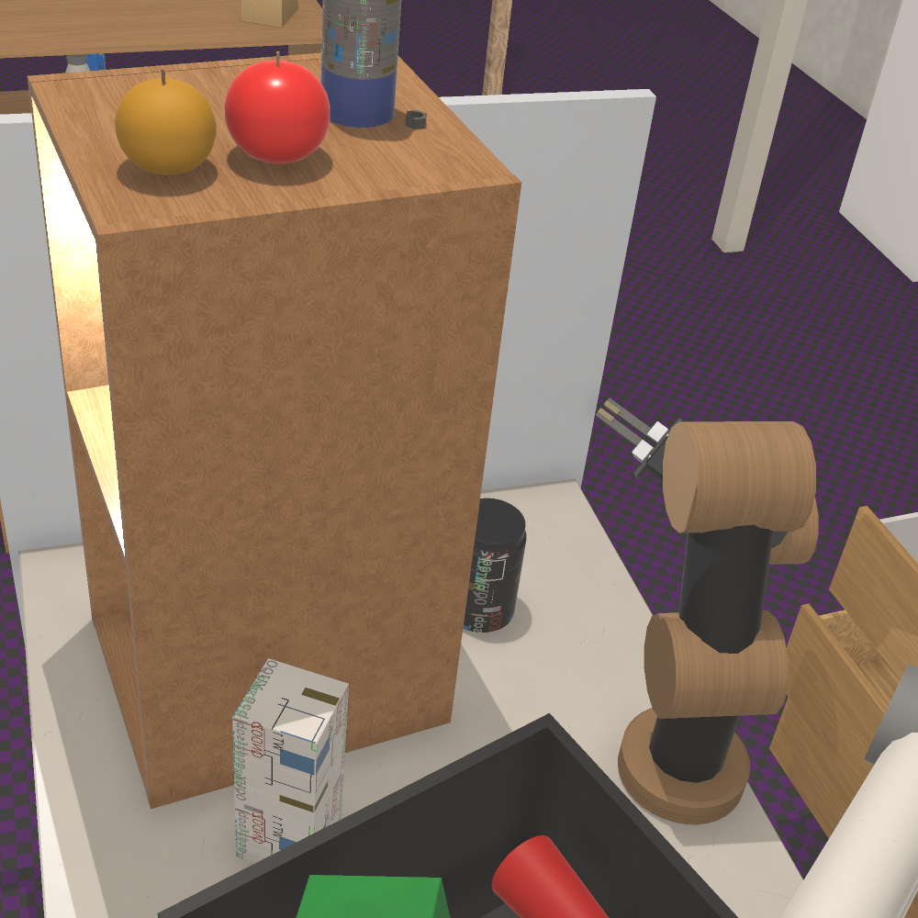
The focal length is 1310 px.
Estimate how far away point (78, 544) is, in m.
1.536
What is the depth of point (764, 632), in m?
1.219
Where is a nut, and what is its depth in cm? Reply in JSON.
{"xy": [416, 119], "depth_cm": 104.1}
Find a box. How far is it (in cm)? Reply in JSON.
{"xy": [287, 758], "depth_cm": 111.4}
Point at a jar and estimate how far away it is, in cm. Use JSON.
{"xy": [495, 566], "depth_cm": 141.3}
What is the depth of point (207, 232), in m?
0.906
